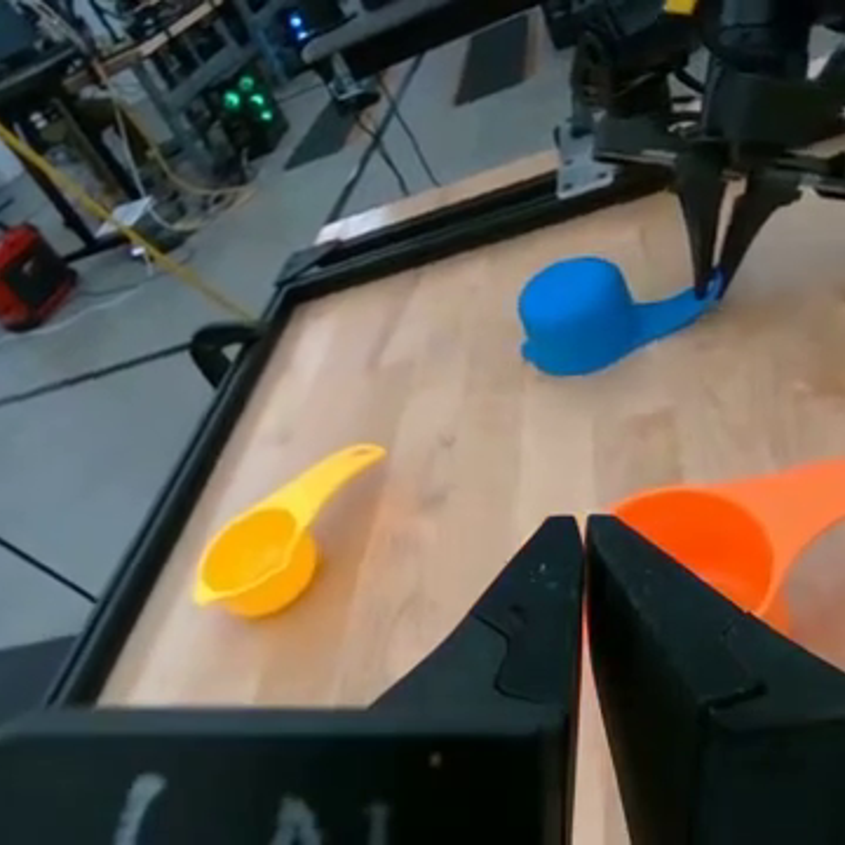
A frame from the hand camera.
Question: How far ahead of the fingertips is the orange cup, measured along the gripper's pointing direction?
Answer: 185 millimetres

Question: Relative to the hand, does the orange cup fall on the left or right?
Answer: Right

